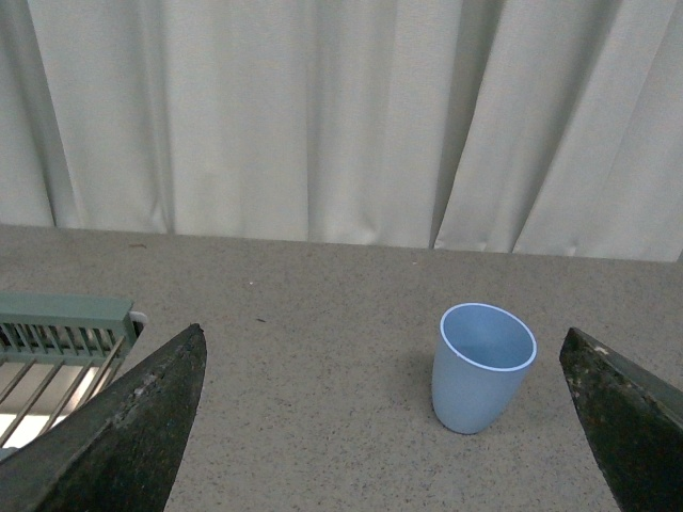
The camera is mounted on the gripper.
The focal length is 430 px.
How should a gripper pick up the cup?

Grip it gently around its sides and keep it level, without squeezing too hard.

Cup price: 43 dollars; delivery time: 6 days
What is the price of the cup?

The cup costs 43 dollars.

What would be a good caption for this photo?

A light blue cup stands on a speckled grey-brown surface near a green slatted rack, with a pale curtain behind.

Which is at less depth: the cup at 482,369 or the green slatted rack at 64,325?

the cup

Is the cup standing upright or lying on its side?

Standing upright

